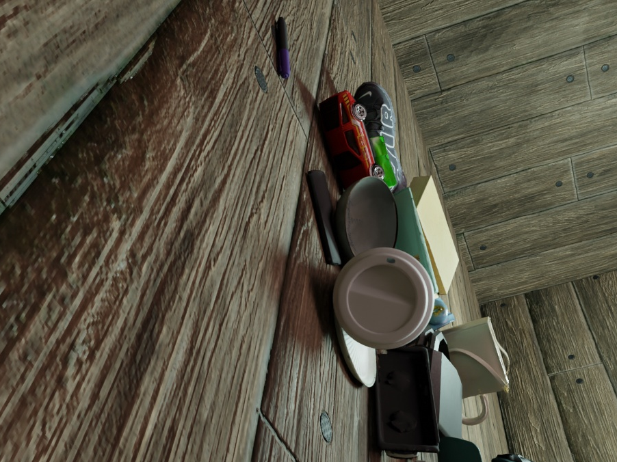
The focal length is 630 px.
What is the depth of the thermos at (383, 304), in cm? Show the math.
Edge pixels: (383, 247), (383, 349)
Physical size parallel to the image plane ≈ 14.6 cm
Size in the image = 349 - 247 = 102 px
Distance from the camera = focal length * physical size / size in the image = 630 * 14.6 / 102 = 90.2 cm
